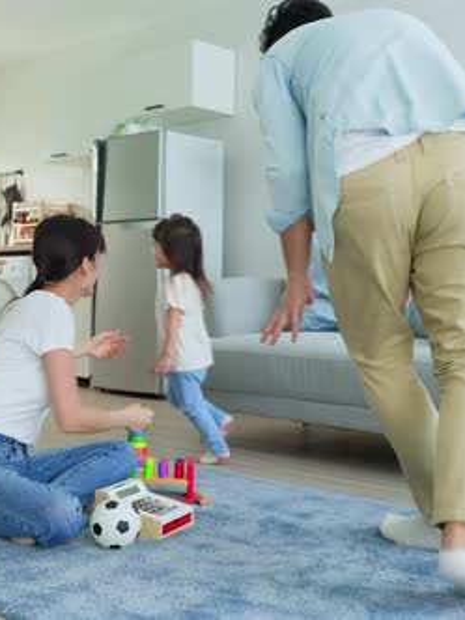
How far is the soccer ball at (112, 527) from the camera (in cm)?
175.0
